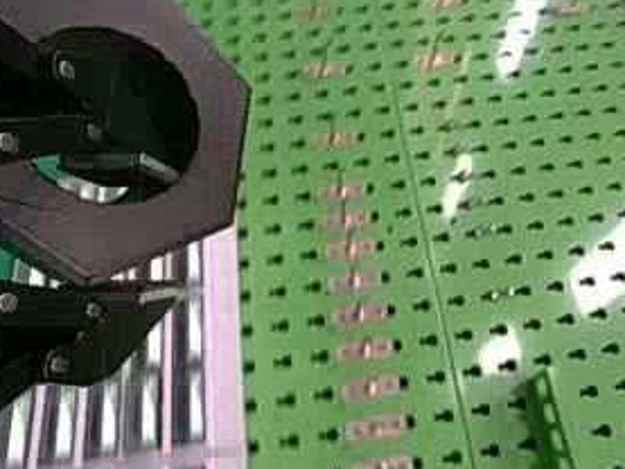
**Question:** Depth of the spot at pixel [357, 366] from the viewer?
**Answer:** About 25.7 inches from the camera.

**Question:** The spot at pixel [447, 341] or the spot at pixel [256, 37]: which one is nearer the camera?
**Answer:** the spot at pixel [447, 341]

**Question:** How much distance separates the camera from the spot at pixel [68, 425]?
**Answer:** Estimated at 20.1 inches.

**Question:** depth of the spot at pixel [438, 109]
**Answer:** The depth is 32.7 inches.

**Question:** Camera-to-spot at pixel [154, 339] range?
**Answer:** 21.1 inches from the camera.

**Question:** How far is the spot at pixel [240, 314] from me, looking through this camera?
**Answer:** Roughly 27.6 inches from the viewpoint.

